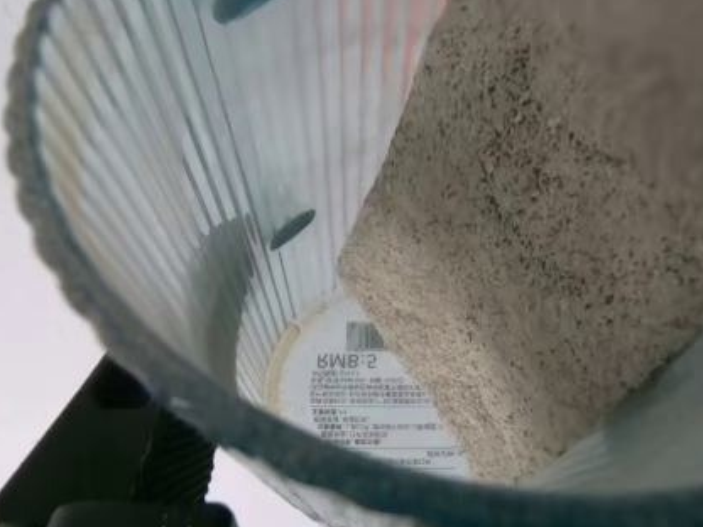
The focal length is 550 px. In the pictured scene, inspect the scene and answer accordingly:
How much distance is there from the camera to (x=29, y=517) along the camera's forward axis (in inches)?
2.62

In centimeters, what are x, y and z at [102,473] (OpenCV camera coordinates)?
(-3.3, 2.8, 7.2)

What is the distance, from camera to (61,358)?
0.323 m

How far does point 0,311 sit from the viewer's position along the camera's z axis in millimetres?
324

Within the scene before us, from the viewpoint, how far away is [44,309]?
324 millimetres

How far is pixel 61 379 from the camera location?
1.060 ft

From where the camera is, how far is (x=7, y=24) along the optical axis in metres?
0.309

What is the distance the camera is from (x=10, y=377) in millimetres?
325

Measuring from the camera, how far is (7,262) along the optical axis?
1.059ft

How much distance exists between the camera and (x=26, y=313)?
32.4 cm
